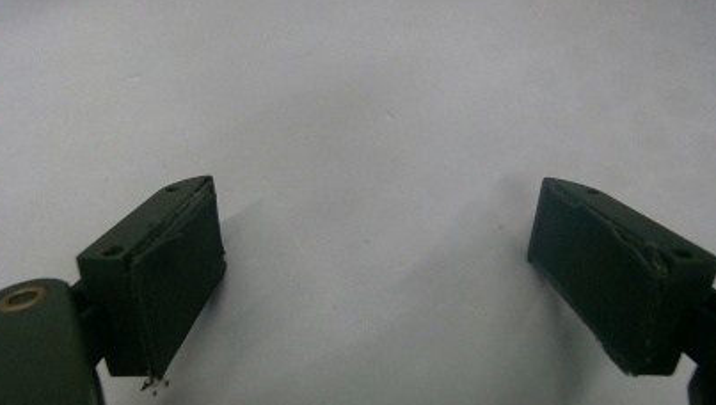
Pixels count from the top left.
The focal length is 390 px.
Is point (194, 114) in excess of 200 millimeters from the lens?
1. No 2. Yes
1
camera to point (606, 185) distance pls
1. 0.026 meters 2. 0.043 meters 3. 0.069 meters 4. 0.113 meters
4
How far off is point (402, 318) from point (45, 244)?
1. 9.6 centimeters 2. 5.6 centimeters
1
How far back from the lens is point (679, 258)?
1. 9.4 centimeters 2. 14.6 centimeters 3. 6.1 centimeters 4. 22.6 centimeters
3
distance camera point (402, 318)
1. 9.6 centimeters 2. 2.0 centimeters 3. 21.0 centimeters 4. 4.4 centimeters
1
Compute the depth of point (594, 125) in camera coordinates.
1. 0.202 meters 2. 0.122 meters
2
